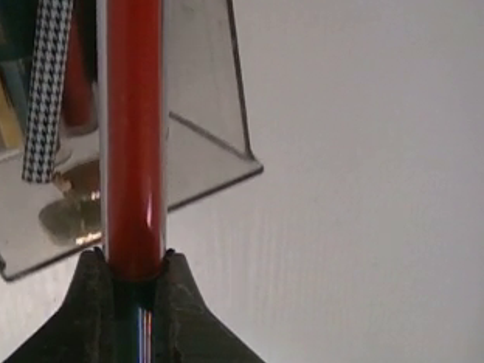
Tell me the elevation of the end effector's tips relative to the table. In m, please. 0.093 meters.
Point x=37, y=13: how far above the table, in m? 0.026 meters.
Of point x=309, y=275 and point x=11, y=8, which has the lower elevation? Point x=309, y=275.
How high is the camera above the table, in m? 0.211 meters.
